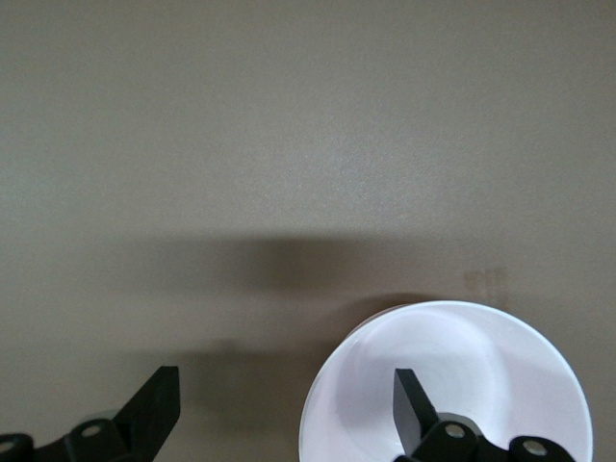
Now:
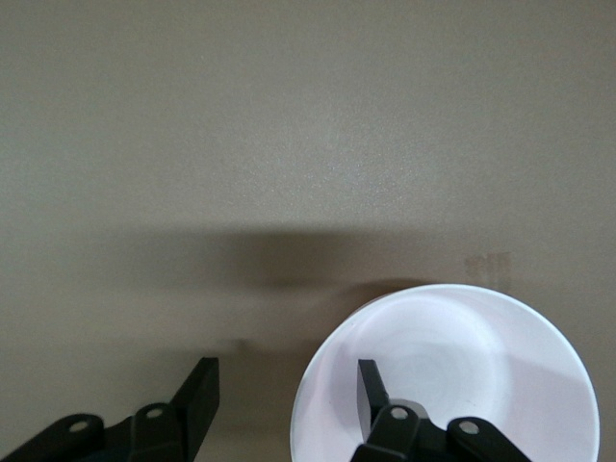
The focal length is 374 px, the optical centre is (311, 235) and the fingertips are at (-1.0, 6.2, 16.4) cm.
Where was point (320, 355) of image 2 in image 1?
[328, 365]
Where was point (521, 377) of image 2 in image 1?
[519, 388]
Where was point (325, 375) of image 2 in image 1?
[332, 384]
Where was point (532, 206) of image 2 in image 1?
[528, 223]
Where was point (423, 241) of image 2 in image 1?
[423, 256]
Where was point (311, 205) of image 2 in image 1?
[315, 214]
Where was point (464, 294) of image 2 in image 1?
[465, 309]
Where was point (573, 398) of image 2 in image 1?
[567, 409]
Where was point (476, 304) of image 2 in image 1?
[477, 319]
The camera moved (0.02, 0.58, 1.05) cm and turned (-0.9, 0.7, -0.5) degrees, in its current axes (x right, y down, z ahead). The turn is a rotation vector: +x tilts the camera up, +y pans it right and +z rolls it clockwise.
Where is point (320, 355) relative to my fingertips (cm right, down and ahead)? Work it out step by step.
Same point in image 1: (328, 365)
Lens distortion: small
Corrected for the turn = (328, 365) rotated by (0.9, -0.7, 0.5) degrees = (322, 359)
Parallax in y = 359 − 355 = 4 px, too small to triangulate
Estimated depth ≈ 15.6 cm
Right of the camera = (x − centre x) × depth / focal length = (320 − 311) × 15.6 / 374 = 0.4 cm
Down from the camera = (y − centre y) × depth / focal length = (355 − 235) × 15.6 / 374 = 5.0 cm
From the fingertips = (right, down, depth) − fingertips = (0.4, 5.0, 15.6) − (-1.0, 6.2, 16.4) = (1.4, -1.2, -0.8) cm
Between the fingers? maybe
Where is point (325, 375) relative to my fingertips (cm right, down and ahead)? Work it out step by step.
Same point in image 1: (332, 384)
Lens distortion: small
Corrected for the turn = (332, 384) rotated by (0.9, -0.7, 0.5) degrees = (326, 377)
Parallax in y = 377 − 375 = 2 px, too small to triangulate
Estimated depth ≈ 18.3 cm
Right of the camera = (x − centre x) × depth / focal length = (325 − 311) × 18.3 / 374 = 0.7 cm
Down from the camera = (y − centre y) × depth / focal length = (375 − 235) × 18.3 / 374 = 6.9 cm
From the fingertips = (right, down, depth) − fingertips = (0.7, 6.9, 18.3) − (-1.0, 6.2, 16.4) = (1.7, 0.7, 1.9) cm
Between the fingers? no
